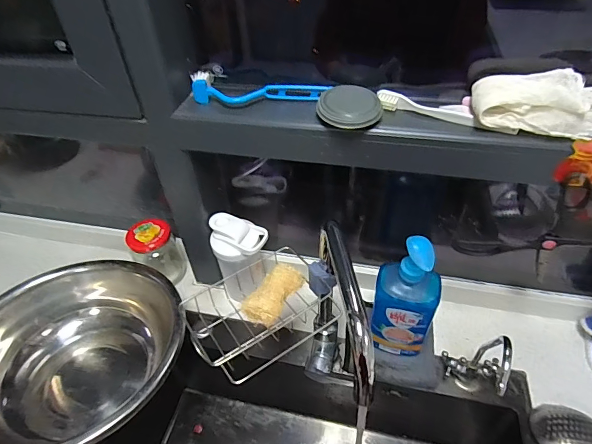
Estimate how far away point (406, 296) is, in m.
0.564
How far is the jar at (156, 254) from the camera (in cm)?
78.1
